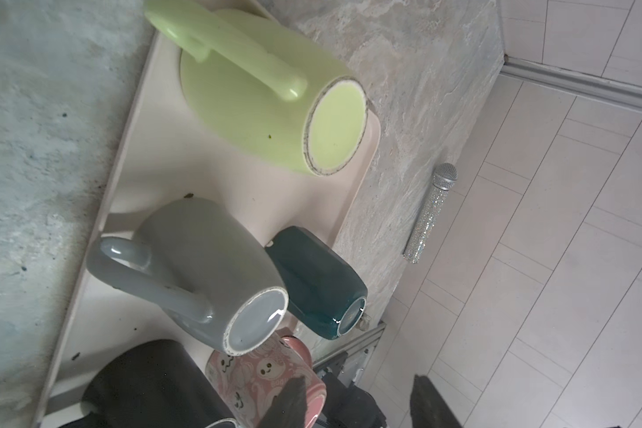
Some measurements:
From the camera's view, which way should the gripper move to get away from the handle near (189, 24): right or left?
Right

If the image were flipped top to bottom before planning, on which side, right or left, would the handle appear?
Left

